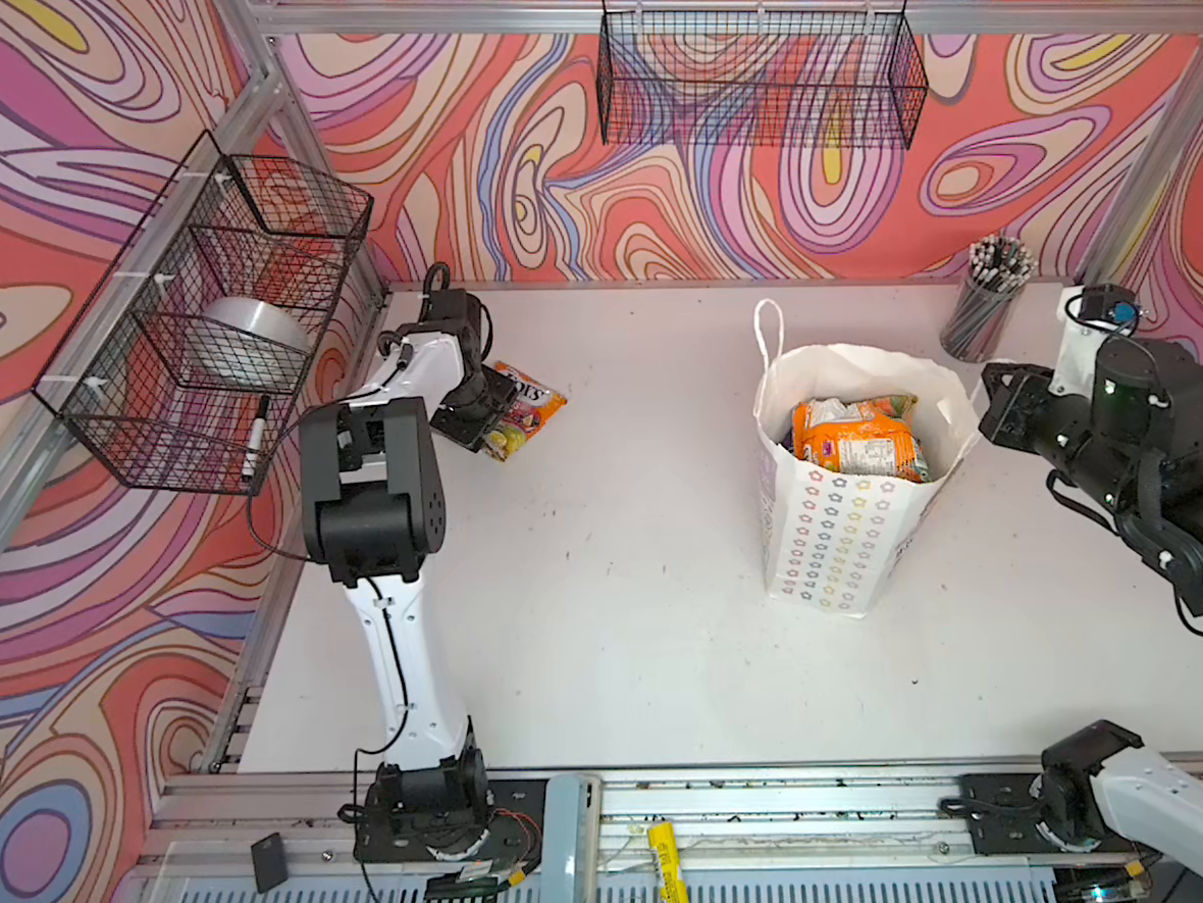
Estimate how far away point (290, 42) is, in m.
0.951
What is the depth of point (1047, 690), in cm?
84.1
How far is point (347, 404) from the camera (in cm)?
60.0
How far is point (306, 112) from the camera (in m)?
1.018
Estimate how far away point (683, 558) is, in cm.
93.4
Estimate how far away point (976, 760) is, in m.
0.819
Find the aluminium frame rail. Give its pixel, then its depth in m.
(629, 16), 0.902 m
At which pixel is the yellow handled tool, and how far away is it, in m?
(662, 836), 0.715 m
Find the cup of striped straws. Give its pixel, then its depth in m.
(1001, 266), 1.016 m
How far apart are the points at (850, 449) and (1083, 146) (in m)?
0.642
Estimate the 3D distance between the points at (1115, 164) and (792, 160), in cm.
48.5
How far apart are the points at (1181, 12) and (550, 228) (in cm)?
90.8
